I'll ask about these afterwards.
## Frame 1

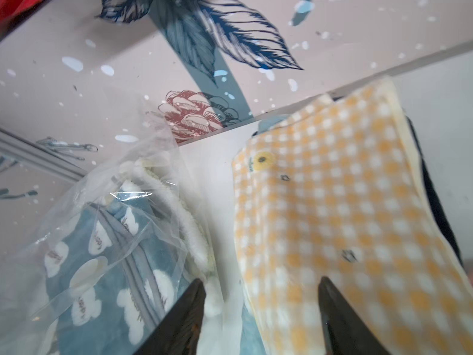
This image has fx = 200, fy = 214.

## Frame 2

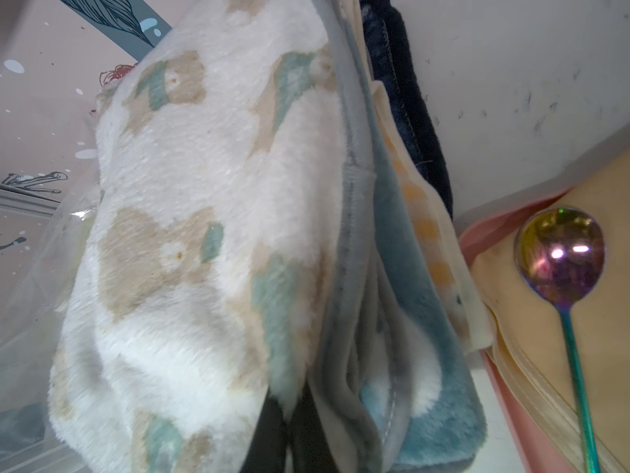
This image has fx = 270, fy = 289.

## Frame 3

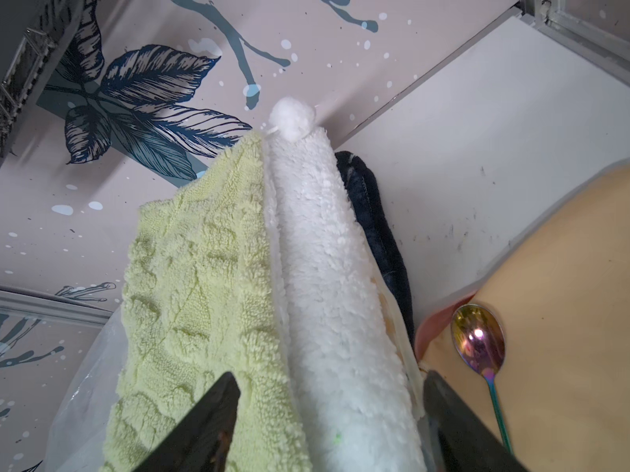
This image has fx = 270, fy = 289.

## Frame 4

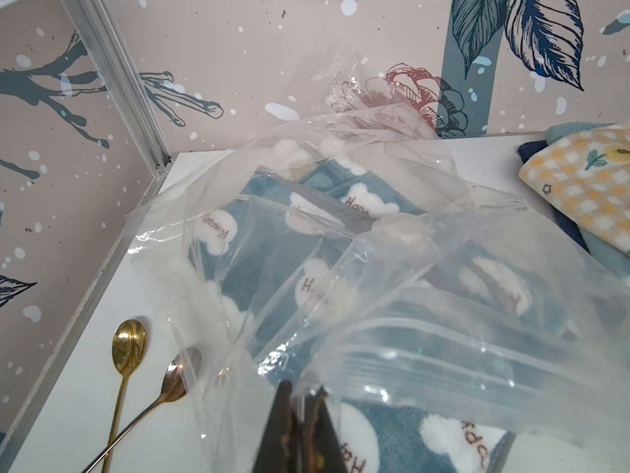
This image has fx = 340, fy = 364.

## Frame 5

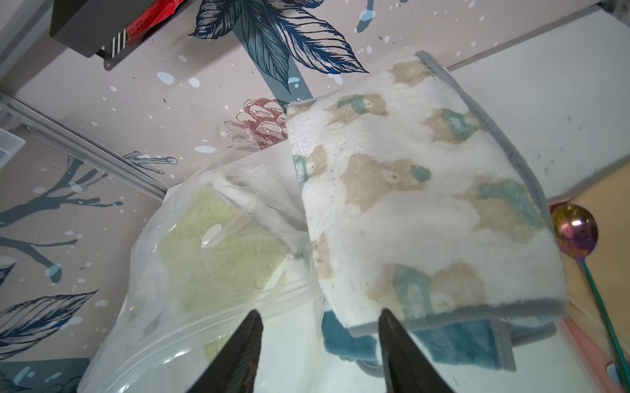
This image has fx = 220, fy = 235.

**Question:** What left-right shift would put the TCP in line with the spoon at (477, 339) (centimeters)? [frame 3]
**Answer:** 12.5 cm to the right

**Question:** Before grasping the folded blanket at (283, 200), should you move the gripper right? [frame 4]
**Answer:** Nope

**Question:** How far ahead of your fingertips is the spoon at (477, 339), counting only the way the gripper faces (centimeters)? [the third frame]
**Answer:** About 9.9 cm

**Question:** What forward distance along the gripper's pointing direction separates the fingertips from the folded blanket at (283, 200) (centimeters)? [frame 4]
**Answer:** About 30.8 cm

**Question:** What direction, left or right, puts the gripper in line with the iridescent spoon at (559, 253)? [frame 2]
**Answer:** Right

